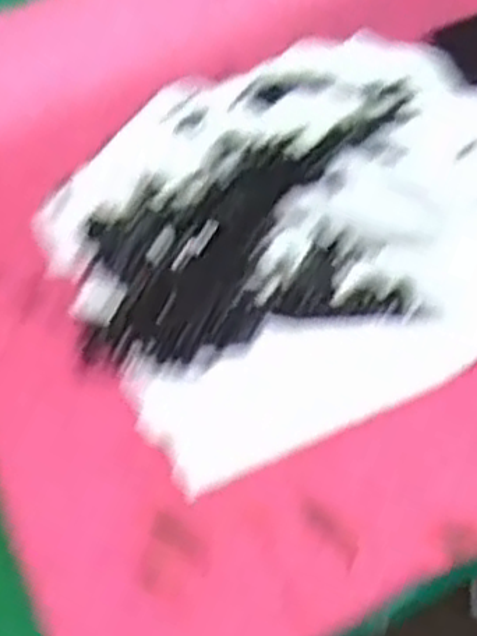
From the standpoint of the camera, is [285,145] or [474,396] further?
[285,145]

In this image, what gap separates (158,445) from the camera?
0.327m

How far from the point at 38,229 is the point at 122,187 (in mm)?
37

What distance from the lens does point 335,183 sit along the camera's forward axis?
38.1cm

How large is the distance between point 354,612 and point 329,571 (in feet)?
0.049

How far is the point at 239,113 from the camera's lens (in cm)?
41.7

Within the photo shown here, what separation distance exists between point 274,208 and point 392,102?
70mm

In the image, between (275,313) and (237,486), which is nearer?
(237,486)

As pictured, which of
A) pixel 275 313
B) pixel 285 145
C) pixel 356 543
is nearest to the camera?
pixel 356 543

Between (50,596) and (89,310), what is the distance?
107 mm

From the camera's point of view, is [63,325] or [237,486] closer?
[237,486]

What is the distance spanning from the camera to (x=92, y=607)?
0.994 feet

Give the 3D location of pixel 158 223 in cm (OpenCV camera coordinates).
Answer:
(-3.1, -3.7, 38.3)

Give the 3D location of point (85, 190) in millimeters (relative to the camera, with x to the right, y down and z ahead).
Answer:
(-61, -51, 399)

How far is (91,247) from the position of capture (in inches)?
14.93

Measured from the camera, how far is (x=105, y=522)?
31.4cm

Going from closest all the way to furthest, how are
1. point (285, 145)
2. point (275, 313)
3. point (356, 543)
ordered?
point (356, 543), point (275, 313), point (285, 145)

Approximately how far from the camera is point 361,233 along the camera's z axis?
0.363m

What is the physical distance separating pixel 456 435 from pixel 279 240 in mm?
103

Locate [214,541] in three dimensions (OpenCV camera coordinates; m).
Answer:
(-0.008, 0.071, 0.309)

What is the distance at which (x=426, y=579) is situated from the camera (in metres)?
0.299

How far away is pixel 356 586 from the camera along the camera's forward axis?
300 mm

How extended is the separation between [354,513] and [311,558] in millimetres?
20
